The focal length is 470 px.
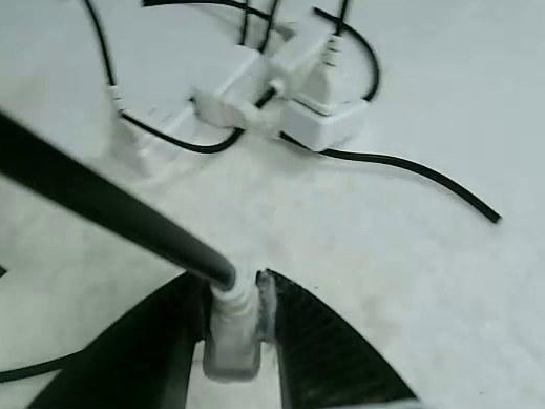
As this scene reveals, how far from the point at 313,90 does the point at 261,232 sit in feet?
0.267

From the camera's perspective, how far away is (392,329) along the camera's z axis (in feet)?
0.723

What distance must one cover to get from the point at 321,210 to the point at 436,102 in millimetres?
114

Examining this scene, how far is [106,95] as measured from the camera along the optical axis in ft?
1.094

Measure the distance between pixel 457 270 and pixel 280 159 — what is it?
0.117m

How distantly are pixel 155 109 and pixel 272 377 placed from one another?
186mm

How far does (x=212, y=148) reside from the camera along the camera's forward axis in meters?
0.290

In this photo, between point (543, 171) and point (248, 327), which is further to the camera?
point (543, 171)

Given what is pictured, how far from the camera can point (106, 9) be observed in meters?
0.401

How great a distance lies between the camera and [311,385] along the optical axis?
0.089 meters

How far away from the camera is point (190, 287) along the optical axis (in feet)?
0.397

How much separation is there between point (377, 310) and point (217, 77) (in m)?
0.167

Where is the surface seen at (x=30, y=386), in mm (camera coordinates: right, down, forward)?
(-110, 82, 212)

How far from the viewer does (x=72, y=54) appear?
0.365 metres

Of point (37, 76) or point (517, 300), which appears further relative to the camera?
point (37, 76)

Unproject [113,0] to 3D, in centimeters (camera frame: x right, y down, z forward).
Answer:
(-13.7, -17.5, 40.8)

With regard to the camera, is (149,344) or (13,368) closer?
(149,344)

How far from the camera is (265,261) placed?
9.65 inches

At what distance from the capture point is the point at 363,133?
0.977 ft

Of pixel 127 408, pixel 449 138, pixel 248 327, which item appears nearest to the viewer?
pixel 127 408

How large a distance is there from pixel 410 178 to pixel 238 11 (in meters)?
0.210

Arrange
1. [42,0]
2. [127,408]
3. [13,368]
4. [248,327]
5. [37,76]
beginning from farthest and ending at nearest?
[42,0], [37,76], [13,368], [248,327], [127,408]

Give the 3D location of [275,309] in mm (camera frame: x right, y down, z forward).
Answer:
(1, 27, 121)
